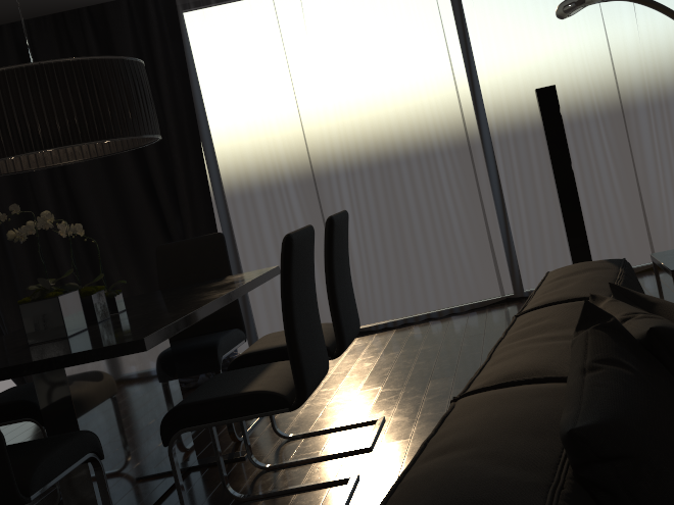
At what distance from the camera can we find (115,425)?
3.53 m

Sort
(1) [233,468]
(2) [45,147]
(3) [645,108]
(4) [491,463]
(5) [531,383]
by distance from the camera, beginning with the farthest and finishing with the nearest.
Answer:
(3) [645,108]
(1) [233,468]
(2) [45,147]
(5) [531,383]
(4) [491,463]

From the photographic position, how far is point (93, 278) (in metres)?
6.32

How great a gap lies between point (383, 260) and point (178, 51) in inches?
77.4

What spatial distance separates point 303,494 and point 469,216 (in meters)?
3.20

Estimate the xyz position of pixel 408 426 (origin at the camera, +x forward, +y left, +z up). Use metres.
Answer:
(3.89, -0.31, -0.75)

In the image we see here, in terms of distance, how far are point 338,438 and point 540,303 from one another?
1875 millimetres

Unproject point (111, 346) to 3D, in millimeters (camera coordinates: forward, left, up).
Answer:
(2831, 669, -279)

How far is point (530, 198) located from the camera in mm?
6125

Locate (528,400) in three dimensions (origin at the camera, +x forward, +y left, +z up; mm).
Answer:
(1478, -317, -246)

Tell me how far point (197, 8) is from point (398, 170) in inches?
69.6

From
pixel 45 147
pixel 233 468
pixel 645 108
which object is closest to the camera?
pixel 45 147

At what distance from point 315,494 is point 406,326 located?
2.96 meters

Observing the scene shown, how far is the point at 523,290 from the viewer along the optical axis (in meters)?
6.21

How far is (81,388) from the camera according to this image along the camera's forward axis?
131 inches

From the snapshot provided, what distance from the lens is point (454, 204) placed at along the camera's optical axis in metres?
6.14

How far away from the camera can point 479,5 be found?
6034mm

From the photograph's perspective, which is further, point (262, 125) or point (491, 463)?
point (262, 125)

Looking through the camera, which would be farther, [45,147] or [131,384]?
[131,384]

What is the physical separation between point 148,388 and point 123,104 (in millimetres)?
1187

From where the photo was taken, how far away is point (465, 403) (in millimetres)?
1585

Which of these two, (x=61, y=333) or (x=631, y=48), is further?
(x=631, y=48)

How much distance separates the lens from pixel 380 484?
3.29 meters
